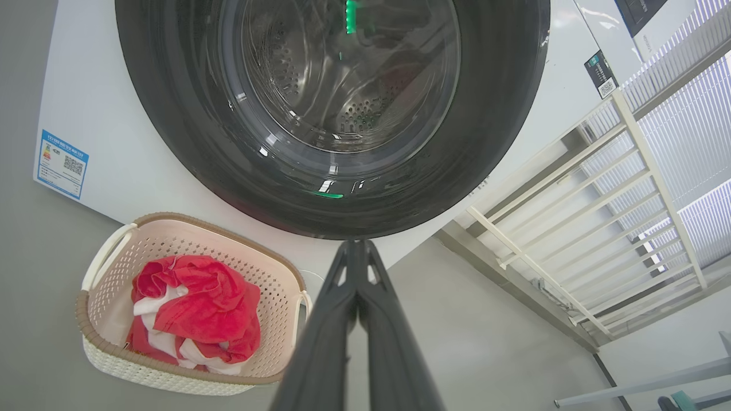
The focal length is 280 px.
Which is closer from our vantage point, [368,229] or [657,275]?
[368,229]

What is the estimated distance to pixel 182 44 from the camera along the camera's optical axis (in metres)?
0.341

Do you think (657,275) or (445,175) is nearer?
(445,175)

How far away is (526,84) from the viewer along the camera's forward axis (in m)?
0.345

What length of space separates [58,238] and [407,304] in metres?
0.910

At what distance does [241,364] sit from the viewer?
18.22 inches

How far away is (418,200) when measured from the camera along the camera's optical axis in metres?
0.451

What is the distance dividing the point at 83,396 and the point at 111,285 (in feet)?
0.457

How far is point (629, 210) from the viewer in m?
1.518

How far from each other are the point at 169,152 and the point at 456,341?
1.137 metres

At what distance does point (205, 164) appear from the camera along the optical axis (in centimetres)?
40.7

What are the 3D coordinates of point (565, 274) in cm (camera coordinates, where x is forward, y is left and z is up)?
(183.4, -136.3, -47.2)

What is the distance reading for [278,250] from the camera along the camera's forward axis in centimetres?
53.0

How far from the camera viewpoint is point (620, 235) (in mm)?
1626

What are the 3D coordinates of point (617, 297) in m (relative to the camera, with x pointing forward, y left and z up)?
(1.910, -1.833, -0.669)

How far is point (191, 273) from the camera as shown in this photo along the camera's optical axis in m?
0.407

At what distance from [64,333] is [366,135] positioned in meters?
0.505

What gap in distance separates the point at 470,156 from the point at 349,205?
203 mm

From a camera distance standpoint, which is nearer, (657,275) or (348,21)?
(348,21)

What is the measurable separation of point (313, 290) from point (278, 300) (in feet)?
0.230

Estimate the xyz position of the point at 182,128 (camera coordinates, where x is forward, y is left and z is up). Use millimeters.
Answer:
(380, 250, 106)
